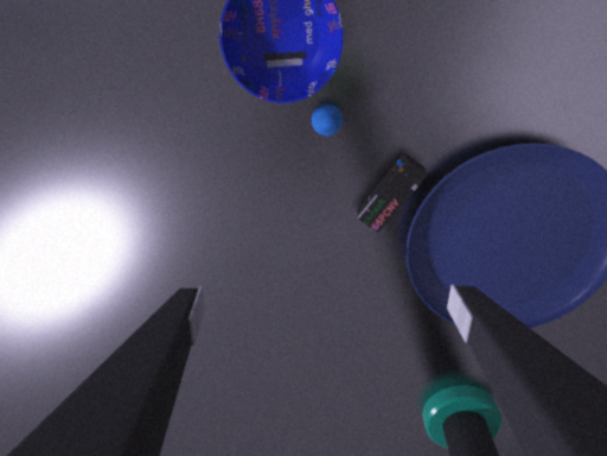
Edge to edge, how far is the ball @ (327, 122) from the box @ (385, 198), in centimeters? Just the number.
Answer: 6
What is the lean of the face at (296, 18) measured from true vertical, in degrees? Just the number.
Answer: 90
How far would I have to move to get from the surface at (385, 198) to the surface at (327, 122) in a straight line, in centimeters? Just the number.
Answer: 9
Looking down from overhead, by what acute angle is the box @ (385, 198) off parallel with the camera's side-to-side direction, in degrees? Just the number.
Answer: 56
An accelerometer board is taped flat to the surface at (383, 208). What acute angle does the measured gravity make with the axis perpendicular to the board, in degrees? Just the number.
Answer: 0
